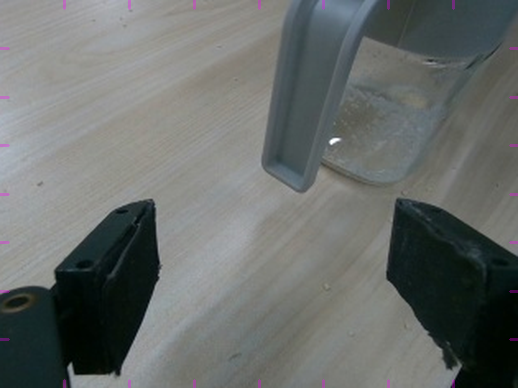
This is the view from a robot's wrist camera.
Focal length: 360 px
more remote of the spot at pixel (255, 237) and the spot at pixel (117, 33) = spot at pixel (117, 33)
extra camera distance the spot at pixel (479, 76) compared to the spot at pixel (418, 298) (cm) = 15.2
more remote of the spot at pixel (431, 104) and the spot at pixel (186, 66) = spot at pixel (186, 66)
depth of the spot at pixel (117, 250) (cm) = 7.2
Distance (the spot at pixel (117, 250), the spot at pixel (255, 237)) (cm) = 8.6
